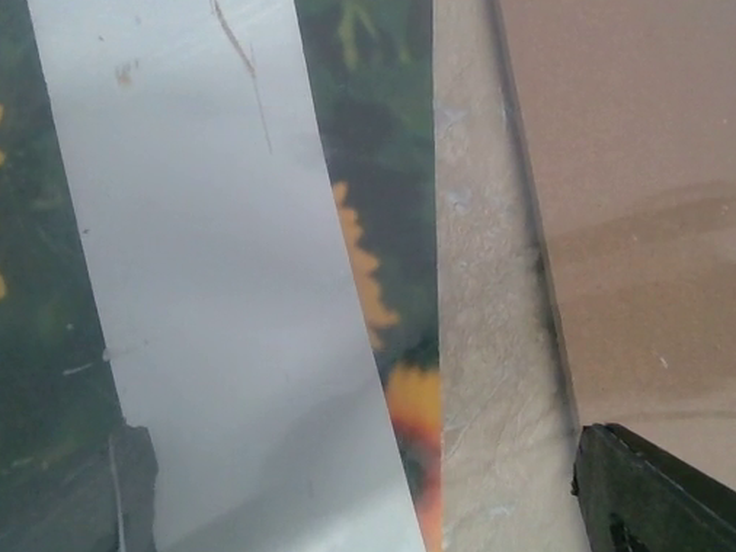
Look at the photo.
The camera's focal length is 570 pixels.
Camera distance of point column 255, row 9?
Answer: around 120mm
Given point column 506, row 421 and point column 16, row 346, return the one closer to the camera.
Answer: point column 16, row 346
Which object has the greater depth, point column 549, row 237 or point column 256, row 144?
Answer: point column 549, row 237
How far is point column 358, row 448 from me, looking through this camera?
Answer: around 118mm
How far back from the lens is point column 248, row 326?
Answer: around 111mm
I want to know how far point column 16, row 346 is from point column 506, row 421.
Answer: around 104mm
